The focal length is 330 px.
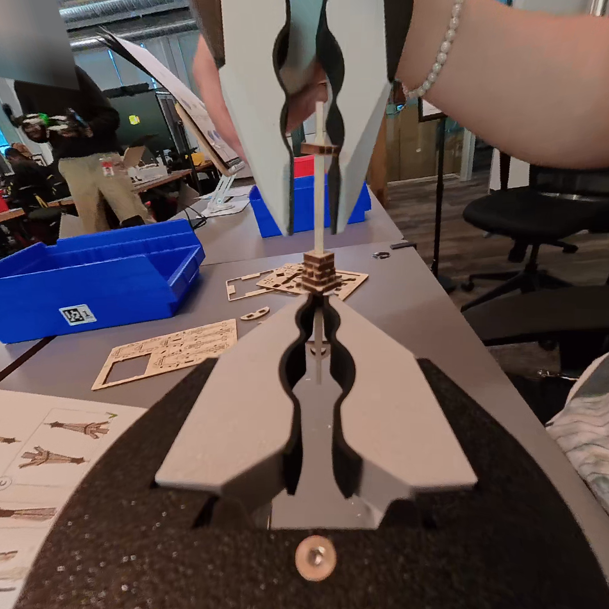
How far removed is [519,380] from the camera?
35.7cm

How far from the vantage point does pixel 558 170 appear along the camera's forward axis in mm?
1506

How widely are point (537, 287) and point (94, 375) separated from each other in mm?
1812

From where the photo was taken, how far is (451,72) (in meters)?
0.231

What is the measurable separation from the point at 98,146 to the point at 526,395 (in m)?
2.447

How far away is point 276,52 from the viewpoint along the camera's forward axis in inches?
5.58

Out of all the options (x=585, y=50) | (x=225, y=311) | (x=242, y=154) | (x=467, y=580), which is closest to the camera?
(x=467, y=580)

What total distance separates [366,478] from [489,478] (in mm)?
24

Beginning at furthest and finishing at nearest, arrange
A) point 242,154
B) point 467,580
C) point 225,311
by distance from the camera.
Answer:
point 225,311
point 242,154
point 467,580

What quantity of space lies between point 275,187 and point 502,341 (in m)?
0.380

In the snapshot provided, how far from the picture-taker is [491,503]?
0.057m

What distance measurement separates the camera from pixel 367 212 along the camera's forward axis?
0.929 metres

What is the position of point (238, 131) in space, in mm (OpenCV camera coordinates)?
(-26, -68, 139)

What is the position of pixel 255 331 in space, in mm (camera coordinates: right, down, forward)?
(-16, 10, 110)

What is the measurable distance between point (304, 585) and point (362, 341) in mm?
67

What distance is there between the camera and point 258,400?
0.268ft

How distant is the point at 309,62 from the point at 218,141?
43.34 inches

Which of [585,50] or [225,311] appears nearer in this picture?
[585,50]

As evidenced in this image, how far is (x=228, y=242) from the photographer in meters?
0.860

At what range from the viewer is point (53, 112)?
70.20 inches

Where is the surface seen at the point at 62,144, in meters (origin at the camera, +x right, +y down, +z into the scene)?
(-1.315, -0.859, 1.948)

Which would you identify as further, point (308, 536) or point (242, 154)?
point (242, 154)
